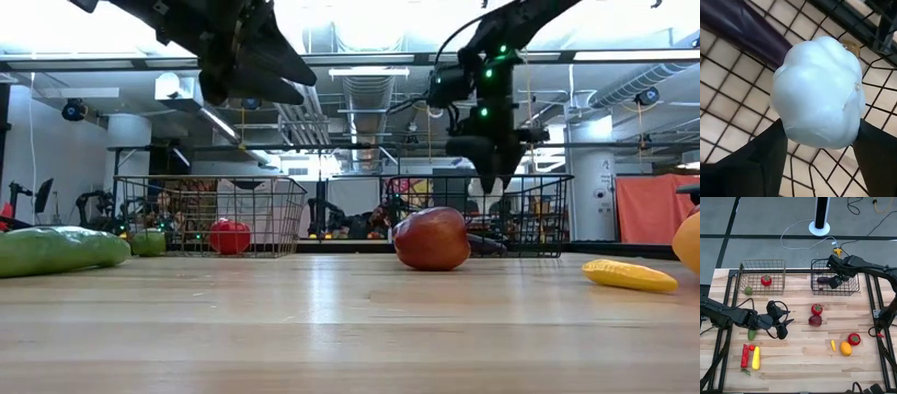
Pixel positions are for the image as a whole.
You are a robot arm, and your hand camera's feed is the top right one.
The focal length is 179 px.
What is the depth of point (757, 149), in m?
0.067
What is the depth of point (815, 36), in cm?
21.7
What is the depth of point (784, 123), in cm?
8.7
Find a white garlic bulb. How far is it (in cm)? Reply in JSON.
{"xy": [819, 93], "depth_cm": 7.9}
